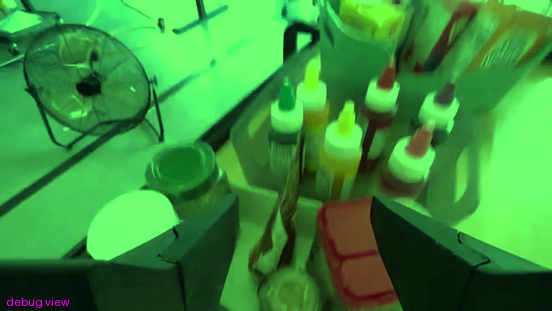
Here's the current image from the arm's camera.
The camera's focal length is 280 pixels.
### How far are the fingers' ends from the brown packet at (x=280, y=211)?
About 8.7 cm.

